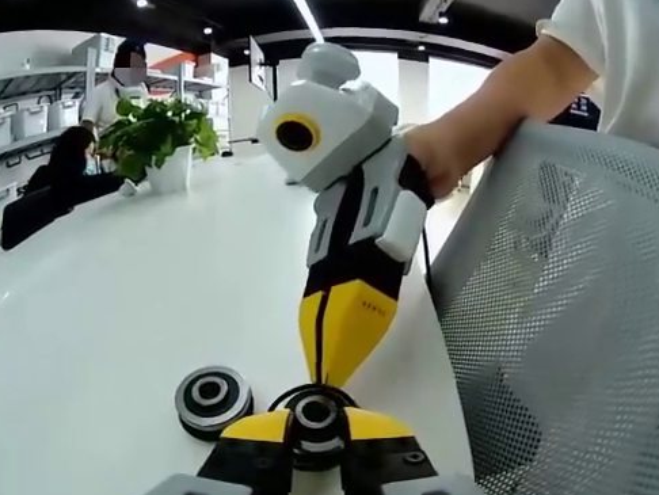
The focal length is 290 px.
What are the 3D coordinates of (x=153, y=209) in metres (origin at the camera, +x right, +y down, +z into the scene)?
(-0.399, -0.097, 0.567)

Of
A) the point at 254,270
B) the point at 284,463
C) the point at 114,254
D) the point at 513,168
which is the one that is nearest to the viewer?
the point at 284,463

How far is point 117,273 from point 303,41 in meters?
5.85

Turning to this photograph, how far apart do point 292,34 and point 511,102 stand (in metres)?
5.44

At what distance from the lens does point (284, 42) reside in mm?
4514

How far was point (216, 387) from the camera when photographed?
0.13m

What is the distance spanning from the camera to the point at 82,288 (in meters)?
0.25

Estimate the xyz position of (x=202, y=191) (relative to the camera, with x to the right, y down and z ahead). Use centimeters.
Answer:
(-32.9, -15.2, 69.3)

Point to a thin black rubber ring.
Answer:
[305, 392]

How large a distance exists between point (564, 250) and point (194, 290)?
31.6cm

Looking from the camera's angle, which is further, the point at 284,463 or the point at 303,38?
the point at 303,38

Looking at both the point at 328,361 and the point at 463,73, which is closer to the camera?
the point at 328,361

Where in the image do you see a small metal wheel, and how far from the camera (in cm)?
(315,419), 11.3 cm

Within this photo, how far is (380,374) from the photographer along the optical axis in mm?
165

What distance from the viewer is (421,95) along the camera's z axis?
15.861 ft

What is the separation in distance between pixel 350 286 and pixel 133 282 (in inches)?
10.64

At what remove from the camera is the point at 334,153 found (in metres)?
0.17

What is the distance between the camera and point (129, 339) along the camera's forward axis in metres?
0.18

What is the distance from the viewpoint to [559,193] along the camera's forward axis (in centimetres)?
16.7
